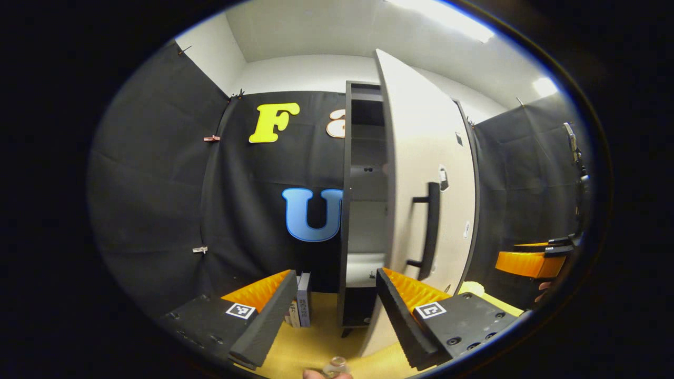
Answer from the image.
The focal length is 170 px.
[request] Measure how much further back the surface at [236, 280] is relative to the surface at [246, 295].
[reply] 71.4 cm
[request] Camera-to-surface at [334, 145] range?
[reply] 92.7 cm
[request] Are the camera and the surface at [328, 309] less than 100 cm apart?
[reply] yes
